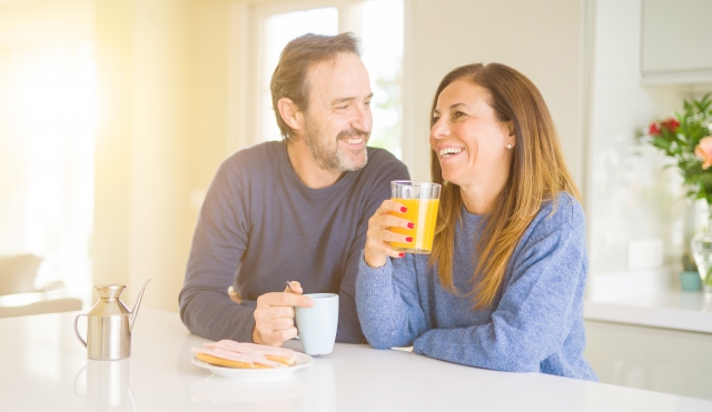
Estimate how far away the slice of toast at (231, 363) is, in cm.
121.8
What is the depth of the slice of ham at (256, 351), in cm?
125.9
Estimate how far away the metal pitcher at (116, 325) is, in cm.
134.9
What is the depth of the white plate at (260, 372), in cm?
119.8
